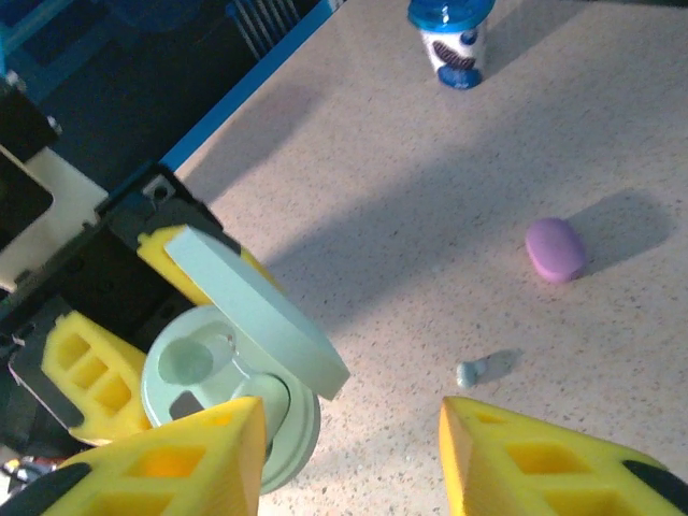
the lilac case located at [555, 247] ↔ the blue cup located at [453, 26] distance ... 266 mm
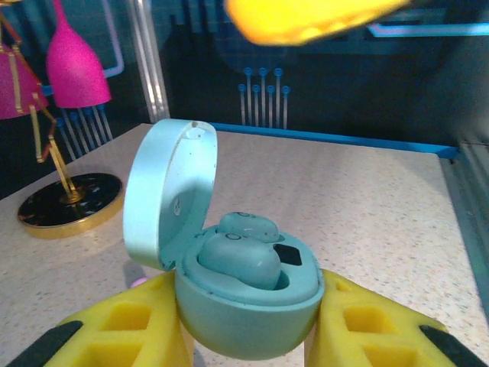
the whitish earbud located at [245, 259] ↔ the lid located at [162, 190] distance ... 26 mm
